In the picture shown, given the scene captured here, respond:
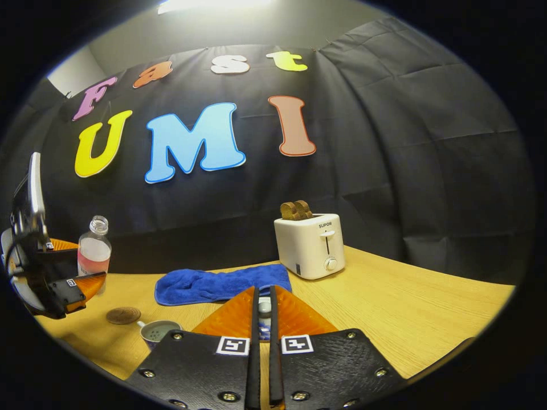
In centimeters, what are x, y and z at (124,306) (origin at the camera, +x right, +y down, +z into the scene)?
(-37.3, 29.0, 27.4)

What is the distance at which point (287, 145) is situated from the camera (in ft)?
2.305

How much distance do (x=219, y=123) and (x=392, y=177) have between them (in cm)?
70.1

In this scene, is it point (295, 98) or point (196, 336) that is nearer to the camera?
point (196, 336)

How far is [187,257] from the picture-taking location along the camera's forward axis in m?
0.589

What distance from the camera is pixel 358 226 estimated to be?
687mm

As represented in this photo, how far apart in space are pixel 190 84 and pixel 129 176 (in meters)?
0.587

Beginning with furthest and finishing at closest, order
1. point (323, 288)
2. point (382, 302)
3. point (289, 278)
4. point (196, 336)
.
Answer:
point (289, 278)
point (323, 288)
point (382, 302)
point (196, 336)

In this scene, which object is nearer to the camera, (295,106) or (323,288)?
(323,288)

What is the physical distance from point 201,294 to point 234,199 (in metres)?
0.381

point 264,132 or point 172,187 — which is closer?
point 172,187

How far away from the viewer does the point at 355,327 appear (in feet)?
0.660

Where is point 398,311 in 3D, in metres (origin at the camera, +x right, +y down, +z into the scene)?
(0.214, 0.199, 0.200)

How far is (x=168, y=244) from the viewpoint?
1.881ft

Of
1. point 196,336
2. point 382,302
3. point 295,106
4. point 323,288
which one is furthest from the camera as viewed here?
point 295,106

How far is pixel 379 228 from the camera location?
62.5 centimetres

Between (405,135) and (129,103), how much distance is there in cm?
120.2

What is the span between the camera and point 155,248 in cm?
55.8

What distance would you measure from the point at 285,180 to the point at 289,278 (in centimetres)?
40.4

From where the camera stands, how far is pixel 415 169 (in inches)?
18.66

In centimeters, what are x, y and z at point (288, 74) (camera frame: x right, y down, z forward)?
(9.4, -81.8, 76.7)

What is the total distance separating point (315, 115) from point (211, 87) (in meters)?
0.521

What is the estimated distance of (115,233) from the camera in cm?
50.5
